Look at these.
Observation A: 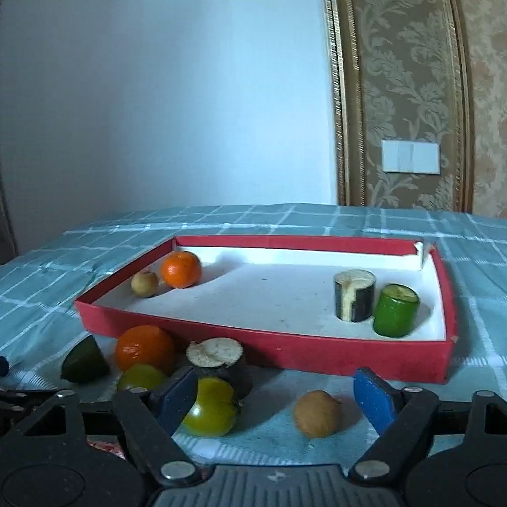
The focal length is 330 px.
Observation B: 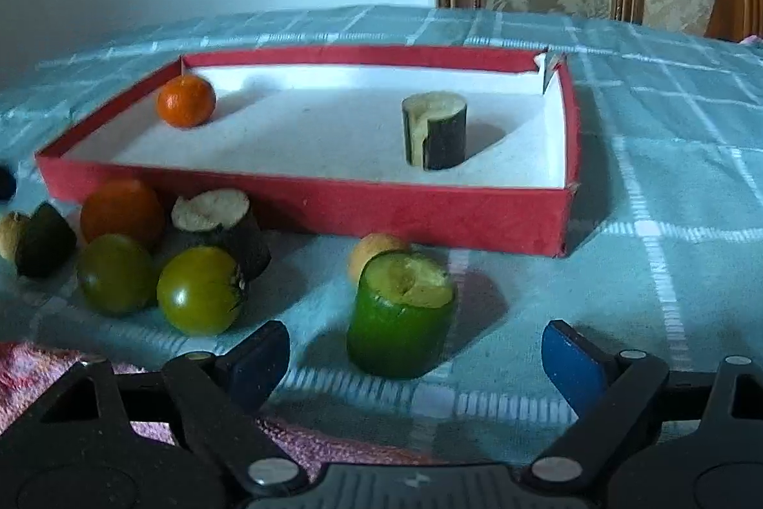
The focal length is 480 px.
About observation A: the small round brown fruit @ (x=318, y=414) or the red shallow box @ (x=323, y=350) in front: The small round brown fruit
